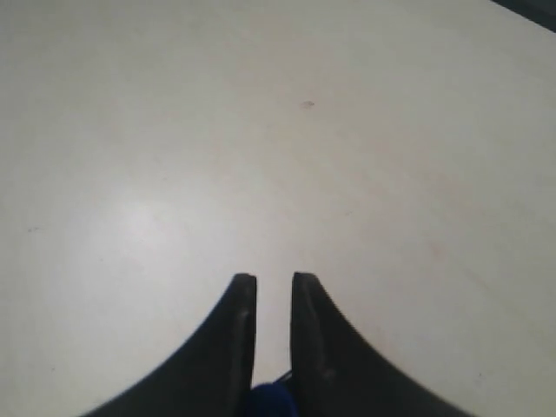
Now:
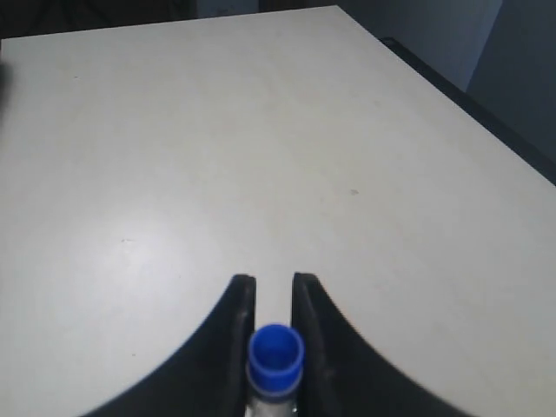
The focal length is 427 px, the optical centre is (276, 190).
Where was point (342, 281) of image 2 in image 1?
[332, 215]
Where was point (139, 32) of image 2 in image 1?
out of view
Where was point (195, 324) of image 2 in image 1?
[153, 307]
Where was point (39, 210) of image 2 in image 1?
out of view
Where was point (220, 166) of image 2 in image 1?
[166, 105]
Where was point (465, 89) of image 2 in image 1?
out of view
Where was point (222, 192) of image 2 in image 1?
[172, 136]
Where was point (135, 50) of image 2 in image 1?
out of view
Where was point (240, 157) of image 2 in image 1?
[189, 89]
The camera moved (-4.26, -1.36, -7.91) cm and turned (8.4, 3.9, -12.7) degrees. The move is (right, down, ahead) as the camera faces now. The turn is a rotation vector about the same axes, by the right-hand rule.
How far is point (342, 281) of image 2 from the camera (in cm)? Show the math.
Same point in image 1: (332, 215)
Lens distortion: small
Corrected for the turn = (332, 215) rotated by (-8.4, -3.9, 12.7) degrees = (290, 287)
Disparity in x = 290 - 342 = -52 px
Pixels from centre = 290 - 276 = 14 px
Depth = (focal length * move right - pixels from centre * move ahead) / disparity = (427 * (-4.26) - 14 * (-7.91)) / (-52) = (-1819.02 - (-110.74)) / (-52) = -1708.28 / (-52) = 32.9 cm
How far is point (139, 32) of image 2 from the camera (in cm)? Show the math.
Same point in image 1: out of view, so can't triangulate
Depth ~ 60.6 cm
